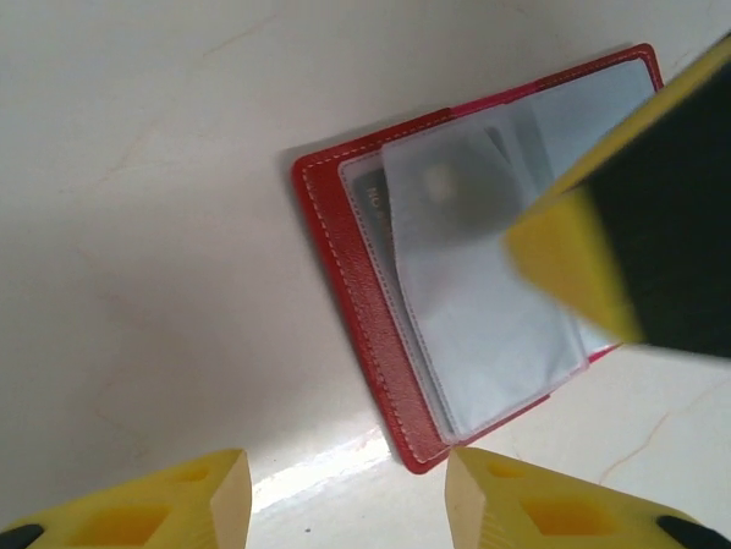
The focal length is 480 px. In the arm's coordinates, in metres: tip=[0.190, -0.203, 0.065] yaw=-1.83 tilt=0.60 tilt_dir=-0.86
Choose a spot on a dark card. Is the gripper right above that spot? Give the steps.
Dark card: pixel (373, 202)
Going straight down, the gripper lands at: (283, 416)
Offset right in the picture ≈ 0.028 m
Offset up in the picture ≈ 0.065 m
Picture right, in the arm's axes = (cos(yaw), sin(yaw)) = (cos(-1.83), sin(-1.83)) = (-0.256, -0.967)
Picture up, in the arm's axes = (-sin(yaw), cos(yaw)) = (0.967, -0.256)
Move = offset right · picture right + offset up · picture up = 0.028 · (-0.256, -0.967) + 0.065 · (0.967, -0.256) = (0.056, -0.044) m
Target = tip + move = (0.190, -0.203) + (0.056, -0.044) = (0.246, -0.247) m
Length of the move = √(0.056² + (-0.044)²) = 0.071 m
Lined up (within 0.02 m)? 0.071 ≥ 0.02, so no
